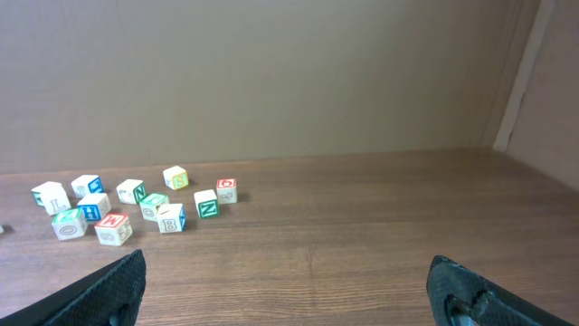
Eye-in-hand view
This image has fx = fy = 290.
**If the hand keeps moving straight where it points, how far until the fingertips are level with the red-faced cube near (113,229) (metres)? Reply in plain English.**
The red-faced cube near (113,229) is 0.236 meters ahead.

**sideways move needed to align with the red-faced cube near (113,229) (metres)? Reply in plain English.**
Roughly 0.228 meters left.

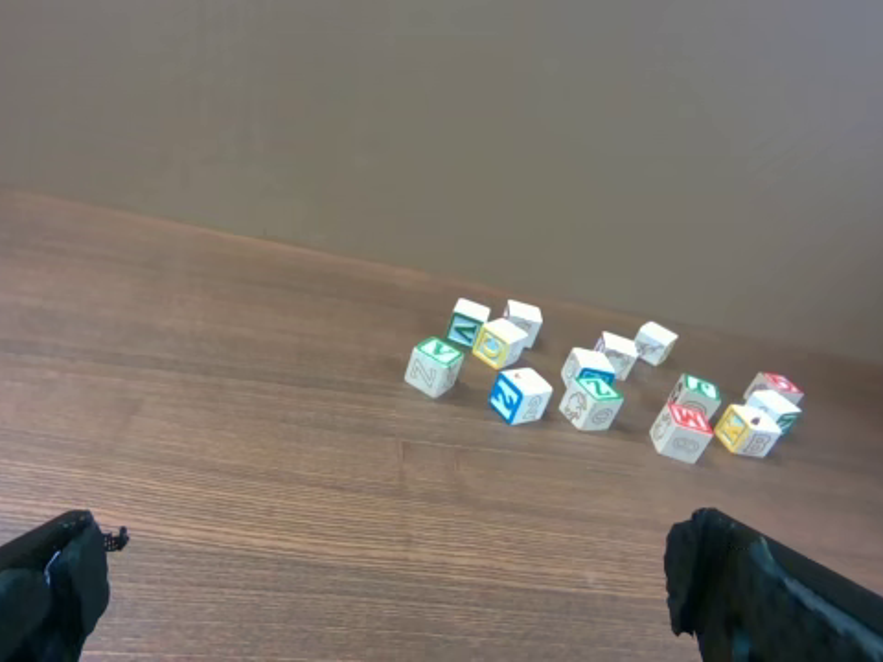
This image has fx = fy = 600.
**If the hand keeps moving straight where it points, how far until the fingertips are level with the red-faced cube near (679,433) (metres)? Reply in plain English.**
The red-faced cube near (679,433) is 0.295 meters ahead.

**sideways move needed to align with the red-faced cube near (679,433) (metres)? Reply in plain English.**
Roughly 0.211 meters right.

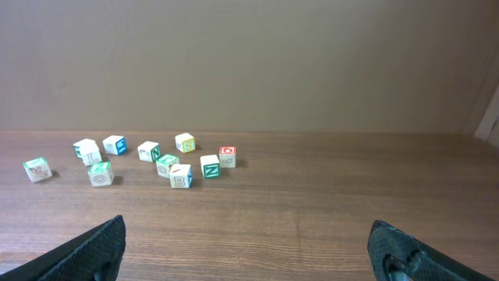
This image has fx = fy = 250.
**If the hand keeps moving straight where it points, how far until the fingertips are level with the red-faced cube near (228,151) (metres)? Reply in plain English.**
The red-faced cube near (228,151) is 0.357 meters ahead.

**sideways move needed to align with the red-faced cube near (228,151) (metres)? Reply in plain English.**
Roughly 0.038 meters left.

